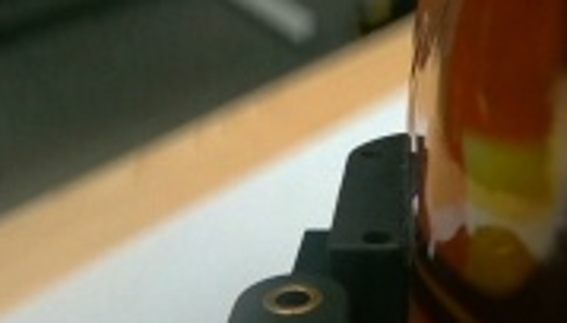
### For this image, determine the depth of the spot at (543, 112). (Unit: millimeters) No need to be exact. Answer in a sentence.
The estimated depth of the spot at (543, 112) from the camera is 64 millimetres.

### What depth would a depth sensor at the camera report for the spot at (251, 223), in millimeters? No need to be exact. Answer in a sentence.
From the look of it, the spot at (251, 223) is 359 millimetres from the camera.

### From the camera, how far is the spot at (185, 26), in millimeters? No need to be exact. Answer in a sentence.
Relative to the camera, the spot at (185, 26) sits at a depth of 1768 millimetres.

